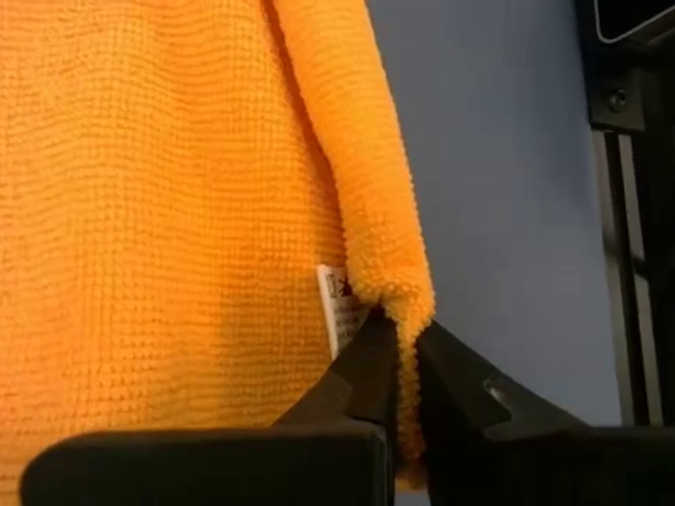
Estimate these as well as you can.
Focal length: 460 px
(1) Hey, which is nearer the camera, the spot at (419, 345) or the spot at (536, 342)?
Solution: The spot at (419, 345)
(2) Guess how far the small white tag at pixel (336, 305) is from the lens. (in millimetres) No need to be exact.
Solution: 101 mm
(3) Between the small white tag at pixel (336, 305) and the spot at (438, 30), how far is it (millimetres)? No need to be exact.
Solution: 77 mm
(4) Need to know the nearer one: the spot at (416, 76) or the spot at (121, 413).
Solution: The spot at (121, 413)
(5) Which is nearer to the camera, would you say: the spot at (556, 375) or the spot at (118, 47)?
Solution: The spot at (118, 47)
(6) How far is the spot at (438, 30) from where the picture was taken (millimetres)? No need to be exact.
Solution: 118 mm
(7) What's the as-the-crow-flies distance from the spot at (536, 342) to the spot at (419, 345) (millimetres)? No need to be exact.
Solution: 52 mm
